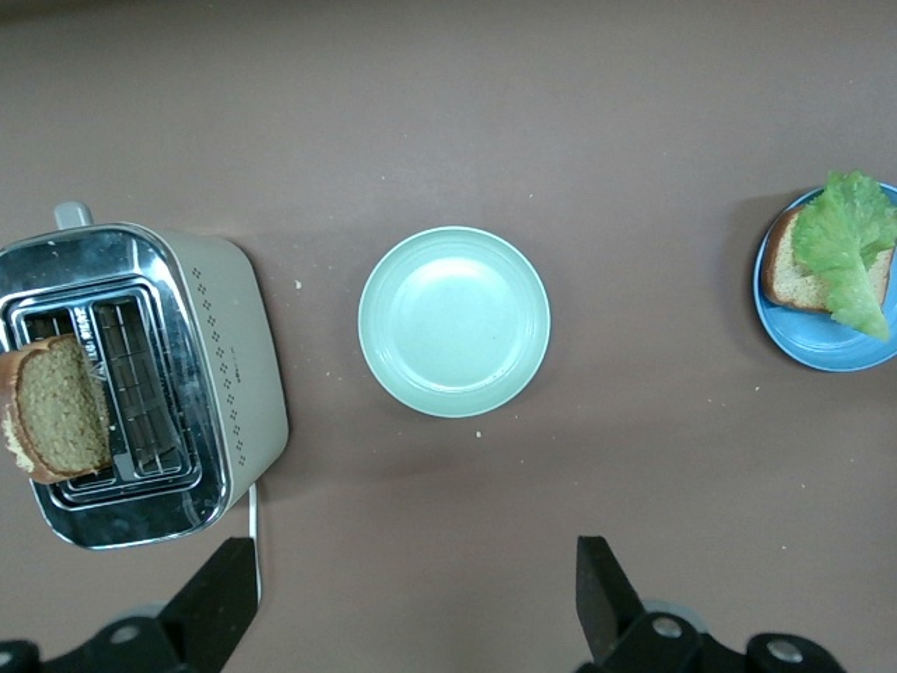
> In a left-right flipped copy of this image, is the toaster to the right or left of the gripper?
right
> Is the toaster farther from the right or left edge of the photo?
right
